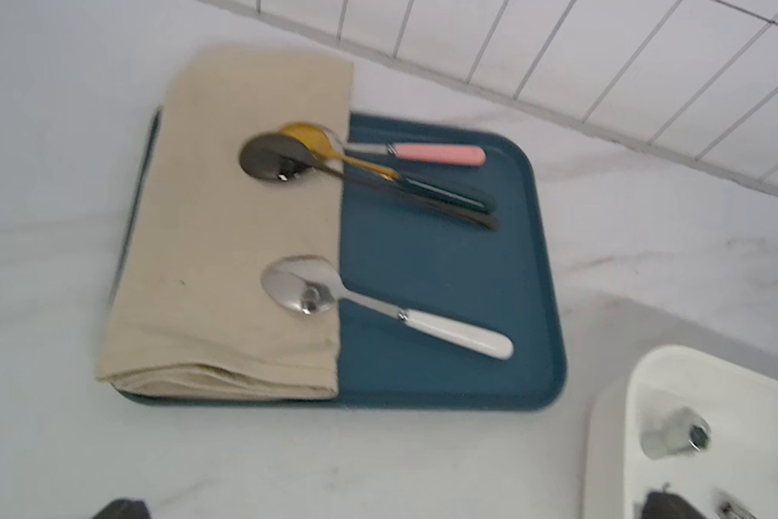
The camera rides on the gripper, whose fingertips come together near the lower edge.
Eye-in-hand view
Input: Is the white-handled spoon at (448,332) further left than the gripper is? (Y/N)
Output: N
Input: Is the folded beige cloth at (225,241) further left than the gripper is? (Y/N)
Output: Y
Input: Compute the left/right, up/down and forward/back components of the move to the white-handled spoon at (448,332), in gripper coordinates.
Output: Go 2.0 inches to the right, 5.3 inches down and 8.8 inches forward.
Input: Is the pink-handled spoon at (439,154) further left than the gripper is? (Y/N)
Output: N
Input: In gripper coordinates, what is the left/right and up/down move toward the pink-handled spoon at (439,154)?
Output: To line the gripper up with the pink-handled spoon at (439,154) in its own frame, it should move 2.2 inches to the right and 2.3 inches down.
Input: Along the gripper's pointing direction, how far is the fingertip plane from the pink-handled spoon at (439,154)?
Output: 13.6 inches along the approach axis.
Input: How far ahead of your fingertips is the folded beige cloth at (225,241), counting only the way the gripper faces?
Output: Estimated 9.5 inches.
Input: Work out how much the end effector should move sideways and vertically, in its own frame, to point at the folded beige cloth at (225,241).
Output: To line the gripper up with the folded beige cloth at (225,241) in its own frame, it should move 3.9 inches to the left and 3.1 inches down.
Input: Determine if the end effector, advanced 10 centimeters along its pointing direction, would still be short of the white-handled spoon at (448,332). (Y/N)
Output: Y
